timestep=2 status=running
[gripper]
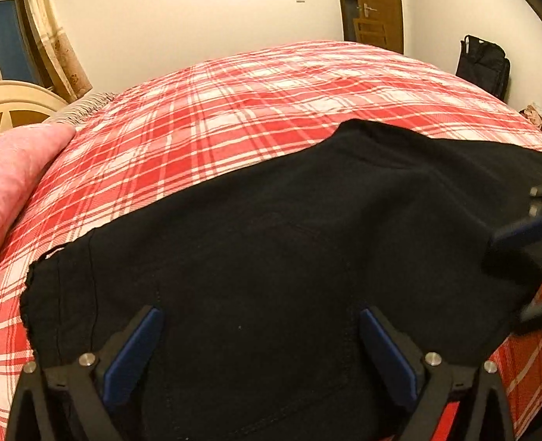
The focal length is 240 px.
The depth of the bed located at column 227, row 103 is 388 mm.
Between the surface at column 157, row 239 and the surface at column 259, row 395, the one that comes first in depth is the surface at column 259, row 395.
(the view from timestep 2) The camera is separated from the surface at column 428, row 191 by 152 mm.
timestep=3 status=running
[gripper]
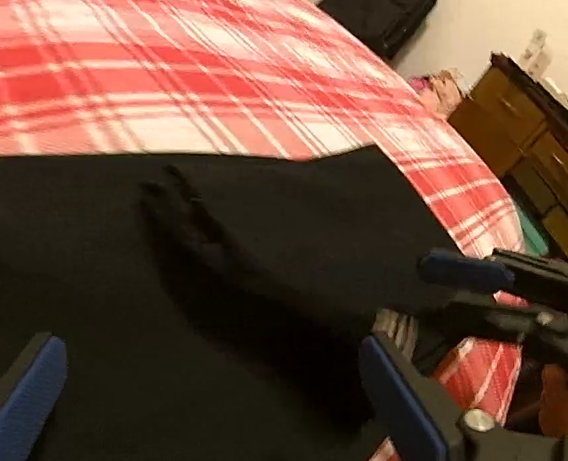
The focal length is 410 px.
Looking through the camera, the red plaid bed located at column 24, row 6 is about 244 mm away.
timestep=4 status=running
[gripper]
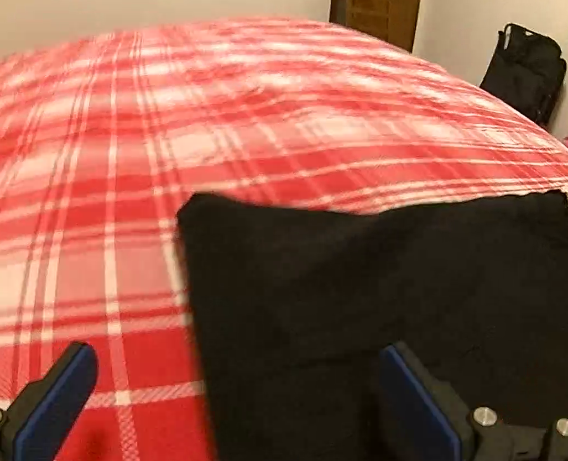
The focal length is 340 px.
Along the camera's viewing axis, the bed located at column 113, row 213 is 228 mm out.
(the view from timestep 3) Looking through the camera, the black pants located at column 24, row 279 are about 121 mm away.
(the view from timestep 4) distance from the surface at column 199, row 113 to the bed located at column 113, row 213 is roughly 211 mm
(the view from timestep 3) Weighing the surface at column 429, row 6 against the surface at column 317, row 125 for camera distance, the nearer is the surface at column 317, row 125.
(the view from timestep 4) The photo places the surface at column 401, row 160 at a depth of 331 mm.
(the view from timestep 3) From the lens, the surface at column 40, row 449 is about 95 mm away.
